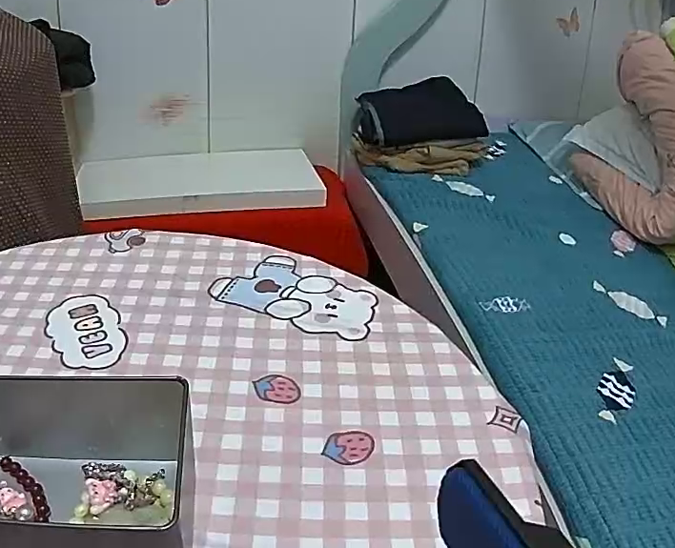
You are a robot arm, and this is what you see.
Given point (321,479) and point (348,20), the farther one from the lens is point (348,20).
Seen from the camera, point (150,10) lies at a depth of 4.5 feet.
A straight line from point (344,190) to point (348,20) would be 1.6 feet long.
Going straight from point (59,288) to point (150,10) covers 3.9 feet.
Point (59,288) lies at roughly 1.5 feet from the camera.
Of the pair point (344,190) and point (91,434), the one farther out is point (344,190).
The distance from point (321,479) to point (509,52) is 5.3 feet.
